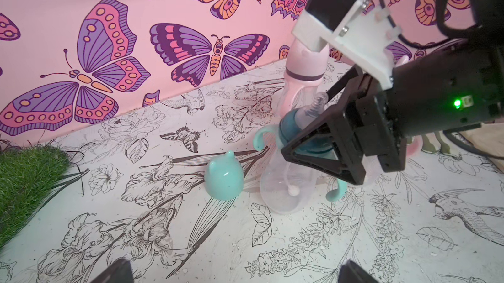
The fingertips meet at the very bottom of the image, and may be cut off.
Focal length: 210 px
if the hand moves 200 millimeters straight ahead, does it still fall short of the capped pink bottle at pixel (x=304, y=65)
=> yes
In this picture, the teal eared cap at pixel (x=223, y=179) is left of the gripper or right?
=> left
What's the remaining forward stroke to the teal eared cap at pixel (x=223, y=179)? A rough figure will do.
=> 211 millimeters
Left or right of the gripper: the capped pink bottle at pixel (x=304, y=65)?
=> right
